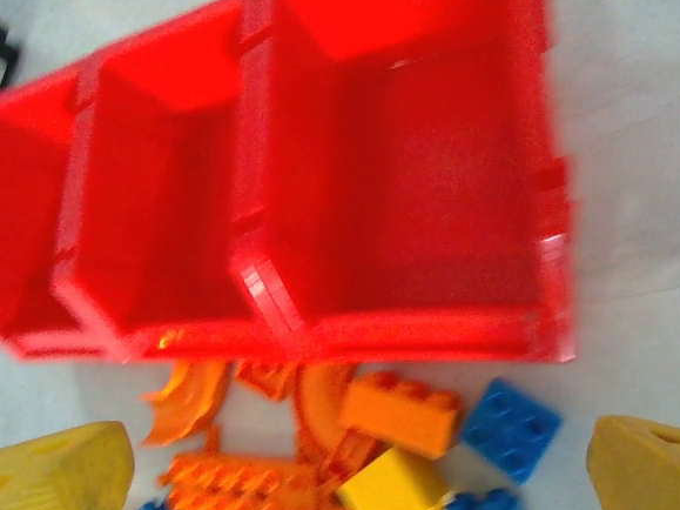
Prompt: Taking x as the pixel column, increasing rightward, which object would argmax over x return: the orange brick @ (x=398, y=413) or the blue brick @ (x=512, y=424)?
Response: the blue brick

Prompt: Which side of the blue brick @ (x=512, y=424), right or left as the camera sees it, would you poke so that it slides farther from the orange brick @ (x=398, y=413)?
Response: left

